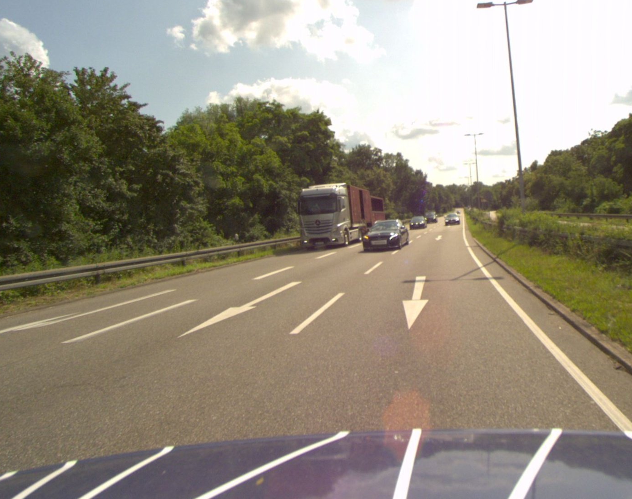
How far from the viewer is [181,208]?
935 inches

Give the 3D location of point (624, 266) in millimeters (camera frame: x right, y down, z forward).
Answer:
(6037, 378, 6960)

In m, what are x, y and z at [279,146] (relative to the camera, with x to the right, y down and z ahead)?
(-2.89, -9.63, 39.99)

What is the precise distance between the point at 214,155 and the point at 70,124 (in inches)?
599

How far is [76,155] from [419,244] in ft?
49.5

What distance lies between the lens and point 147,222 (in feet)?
70.8

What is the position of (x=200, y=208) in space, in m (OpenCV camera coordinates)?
(-5.76, -2.28, 24.34)

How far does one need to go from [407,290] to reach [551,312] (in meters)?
3.53

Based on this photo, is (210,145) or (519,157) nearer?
(519,157)

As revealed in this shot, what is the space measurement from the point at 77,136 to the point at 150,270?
4.82 metres

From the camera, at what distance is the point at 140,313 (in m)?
9.87

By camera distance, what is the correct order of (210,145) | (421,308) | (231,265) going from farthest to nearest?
1. (210,145)
2. (231,265)
3. (421,308)

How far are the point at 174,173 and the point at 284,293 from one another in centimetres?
1309

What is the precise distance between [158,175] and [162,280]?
795 centimetres

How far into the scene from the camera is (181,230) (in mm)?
22758

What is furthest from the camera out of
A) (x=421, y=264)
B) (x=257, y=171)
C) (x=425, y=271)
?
(x=257, y=171)

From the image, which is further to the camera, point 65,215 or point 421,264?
point 65,215

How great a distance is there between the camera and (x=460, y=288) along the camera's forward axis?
8.95 meters

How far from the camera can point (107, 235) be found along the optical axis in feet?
62.2

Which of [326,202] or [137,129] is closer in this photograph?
[137,129]

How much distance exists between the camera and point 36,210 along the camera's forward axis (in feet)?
52.3

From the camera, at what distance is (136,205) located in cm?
2091

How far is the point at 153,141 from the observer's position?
71.0 ft
